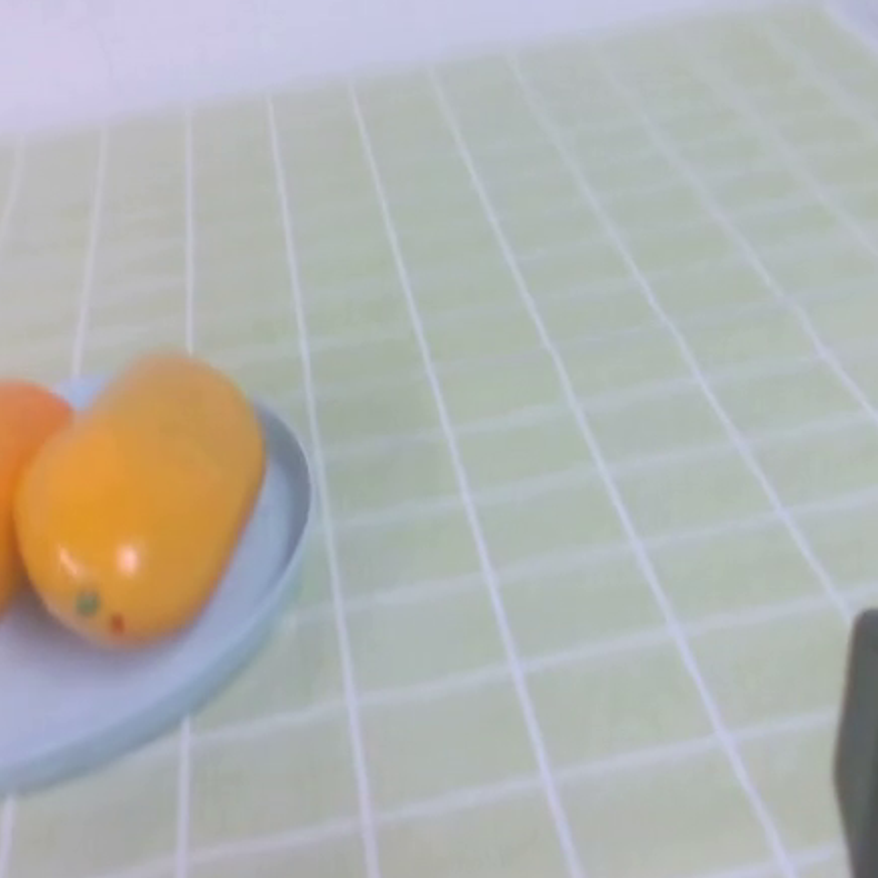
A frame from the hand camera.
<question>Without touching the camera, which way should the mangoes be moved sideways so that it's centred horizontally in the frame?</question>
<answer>right</answer>
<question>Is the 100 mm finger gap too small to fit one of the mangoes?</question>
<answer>No.</answer>
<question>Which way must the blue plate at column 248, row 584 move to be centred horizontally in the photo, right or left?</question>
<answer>right</answer>
